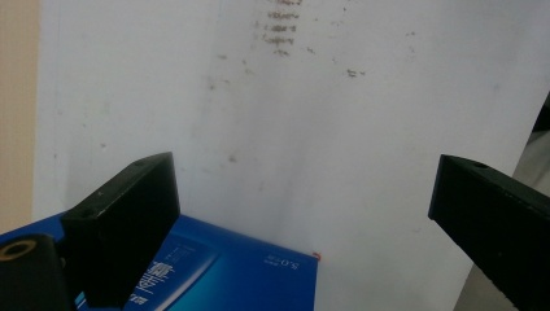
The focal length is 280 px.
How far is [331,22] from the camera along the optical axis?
255 mm

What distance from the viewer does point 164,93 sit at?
296mm

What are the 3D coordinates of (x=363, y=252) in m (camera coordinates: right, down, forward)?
(0.090, 0.098, 0.287)

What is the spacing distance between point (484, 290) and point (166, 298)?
304 mm

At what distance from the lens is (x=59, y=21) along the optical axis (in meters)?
0.303

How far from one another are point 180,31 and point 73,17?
0.126 meters

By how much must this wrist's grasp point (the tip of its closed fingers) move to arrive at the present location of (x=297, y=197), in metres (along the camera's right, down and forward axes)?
(0.013, 0.035, 0.175)

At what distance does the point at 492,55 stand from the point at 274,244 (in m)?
0.267

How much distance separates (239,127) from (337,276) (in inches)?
7.37

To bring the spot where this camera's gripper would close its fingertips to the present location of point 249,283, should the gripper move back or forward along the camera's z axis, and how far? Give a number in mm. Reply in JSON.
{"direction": "forward", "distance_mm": 123}

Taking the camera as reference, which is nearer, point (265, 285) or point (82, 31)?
point (265, 285)

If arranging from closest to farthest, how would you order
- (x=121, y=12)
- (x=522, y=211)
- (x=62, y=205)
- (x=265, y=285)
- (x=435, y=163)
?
(x=522, y=211) → (x=265, y=285) → (x=435, y=163) → (x=121, y=12) → (x=62, y=205)

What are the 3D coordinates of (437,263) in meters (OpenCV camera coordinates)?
(0.161, 0.107, 0.276)

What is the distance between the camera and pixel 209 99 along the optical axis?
0.943 ft

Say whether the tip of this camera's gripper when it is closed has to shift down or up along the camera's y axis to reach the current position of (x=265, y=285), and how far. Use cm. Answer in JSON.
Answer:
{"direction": "down", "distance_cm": 10.2}

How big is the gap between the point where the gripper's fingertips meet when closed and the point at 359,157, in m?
0.173

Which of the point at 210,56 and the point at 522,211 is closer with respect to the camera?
the point at 522,211

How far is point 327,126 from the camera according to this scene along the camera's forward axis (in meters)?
0.271

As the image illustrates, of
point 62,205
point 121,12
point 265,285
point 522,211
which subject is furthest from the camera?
point 62,205

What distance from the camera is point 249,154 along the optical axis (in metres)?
0.290

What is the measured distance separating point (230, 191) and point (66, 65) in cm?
23.1

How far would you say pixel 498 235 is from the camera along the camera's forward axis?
6.8cm

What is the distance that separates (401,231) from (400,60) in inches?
6.40

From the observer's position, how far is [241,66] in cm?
27.6

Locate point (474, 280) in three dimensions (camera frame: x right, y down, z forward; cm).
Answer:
(20.0, 12.6, 28.1)

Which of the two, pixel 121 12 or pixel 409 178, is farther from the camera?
pixel 121 12

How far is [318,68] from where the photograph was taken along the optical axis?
26.3cm
